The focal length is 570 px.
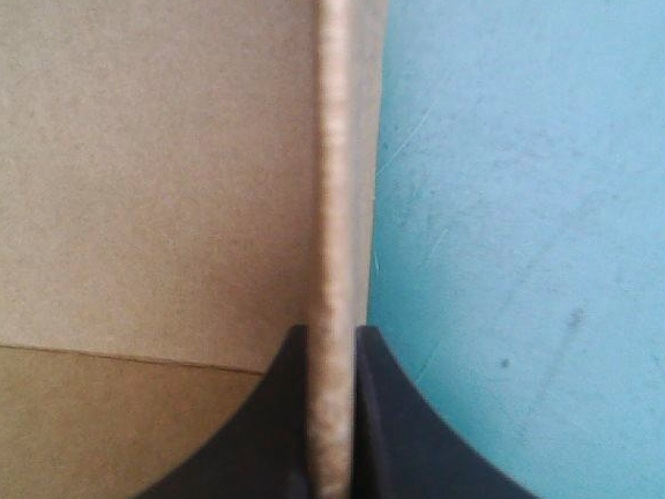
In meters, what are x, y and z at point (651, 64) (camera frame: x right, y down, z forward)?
(0.143, -0.083, 0.254)

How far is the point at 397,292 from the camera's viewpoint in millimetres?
273

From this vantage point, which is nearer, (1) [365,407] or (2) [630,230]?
(1) [365,407]

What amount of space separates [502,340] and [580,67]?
13.0 centimetres

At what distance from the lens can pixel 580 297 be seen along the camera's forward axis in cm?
26.7

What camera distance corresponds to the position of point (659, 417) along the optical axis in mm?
269

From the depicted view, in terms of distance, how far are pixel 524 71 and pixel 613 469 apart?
0.616 feet

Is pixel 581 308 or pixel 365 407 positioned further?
pixel 581 308

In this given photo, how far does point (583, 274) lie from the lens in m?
0.266

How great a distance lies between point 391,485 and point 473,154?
21.7 centimetres

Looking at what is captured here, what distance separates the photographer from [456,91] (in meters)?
0.263

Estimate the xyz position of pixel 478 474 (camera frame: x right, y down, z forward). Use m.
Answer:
(0.018, 0.027, 0.072)

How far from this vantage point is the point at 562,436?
0.273m

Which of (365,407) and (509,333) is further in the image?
(509,333)

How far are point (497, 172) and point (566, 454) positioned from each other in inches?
5.29

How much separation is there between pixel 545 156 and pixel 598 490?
0.156 m

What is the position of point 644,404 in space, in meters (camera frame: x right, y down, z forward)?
(0.143, 0.071, 0.269)

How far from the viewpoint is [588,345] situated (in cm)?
26.8

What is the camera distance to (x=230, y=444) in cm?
7.8

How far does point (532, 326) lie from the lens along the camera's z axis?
270mm

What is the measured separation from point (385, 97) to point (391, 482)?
22.0cm
